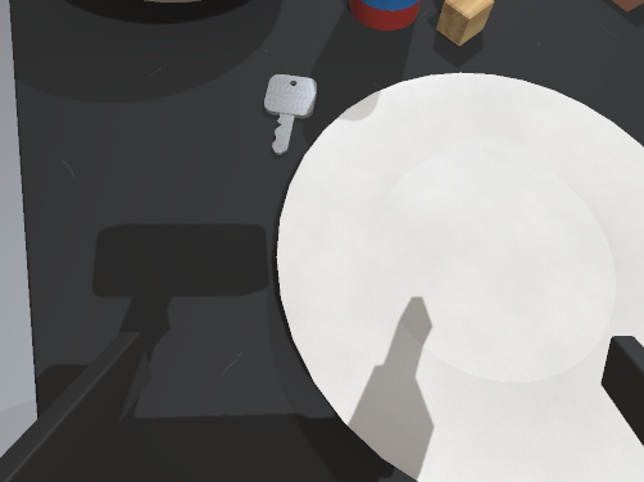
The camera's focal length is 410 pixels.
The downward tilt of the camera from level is 69°.
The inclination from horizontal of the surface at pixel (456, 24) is 90°.
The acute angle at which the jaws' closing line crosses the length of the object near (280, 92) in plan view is 85°.
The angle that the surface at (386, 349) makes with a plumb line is 71°.
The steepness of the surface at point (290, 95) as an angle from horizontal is 0°.
